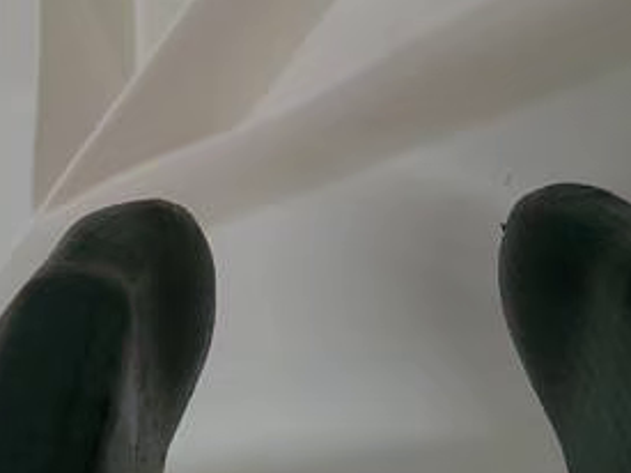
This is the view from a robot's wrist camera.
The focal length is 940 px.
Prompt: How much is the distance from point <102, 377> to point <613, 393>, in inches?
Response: 1.6 inches

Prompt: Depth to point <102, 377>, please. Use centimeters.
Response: 6.6 centimeters

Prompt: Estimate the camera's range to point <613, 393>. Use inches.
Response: 3.1 inches

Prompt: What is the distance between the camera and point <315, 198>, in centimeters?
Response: 15.1 centimeters

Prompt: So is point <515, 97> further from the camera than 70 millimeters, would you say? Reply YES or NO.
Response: YES

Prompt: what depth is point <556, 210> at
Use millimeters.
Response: 94 millimeters

